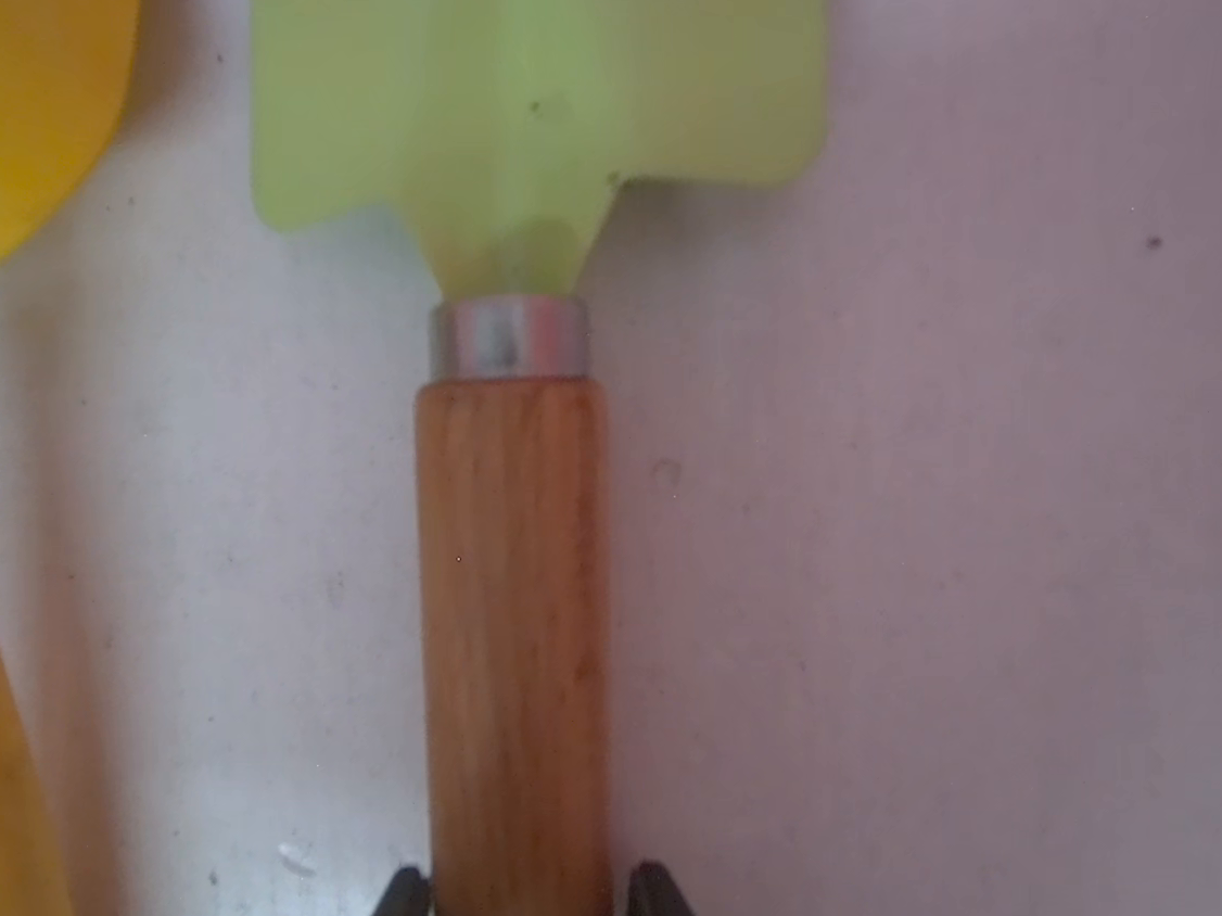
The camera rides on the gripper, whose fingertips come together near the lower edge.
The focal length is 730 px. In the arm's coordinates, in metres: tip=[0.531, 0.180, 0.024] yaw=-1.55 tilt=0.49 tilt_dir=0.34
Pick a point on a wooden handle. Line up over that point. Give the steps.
Wooden handle: pixel (518, 633)
Going straight down, the gripper lands at: (528, 909)
Offset right in the image ≈ 0.001 m
Offset up in the image ≈ 0.037 m
Image right, in the arm's axes = (cos(yaw), sin(yaw)) = (cos(-1.55), sin(-1.55)) = (0.021, -1.000)
Image up, in the arm's axes = (-sin(yaw), cos(yaw)) = (1.000, 0.021)
Move = offset right * image right + offset up * image up = 0.001 * (0.021, -1.000) + 0.037 * (1.000, 0.021) = (0.037, 0.000) m
Goal = tip + move = (0.531, 0.180) + (0.037, 0.000) = (0.568, 0.180) m
Distance to move = sqrt(0.037^2 + 0.000^2) = 0.037 m
Lined up before the move (within 0.02 m)? 0.037 >= 0.02, so no
